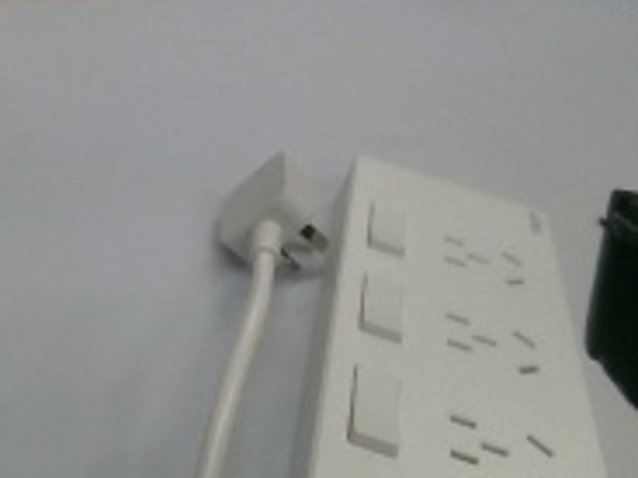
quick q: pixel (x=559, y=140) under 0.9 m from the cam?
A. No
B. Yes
B.
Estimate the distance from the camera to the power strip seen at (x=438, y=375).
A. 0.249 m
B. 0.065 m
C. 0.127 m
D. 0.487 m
A.
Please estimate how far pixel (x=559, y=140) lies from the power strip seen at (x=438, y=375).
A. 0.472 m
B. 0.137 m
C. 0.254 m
C.
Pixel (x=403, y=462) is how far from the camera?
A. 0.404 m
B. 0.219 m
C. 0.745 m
B.
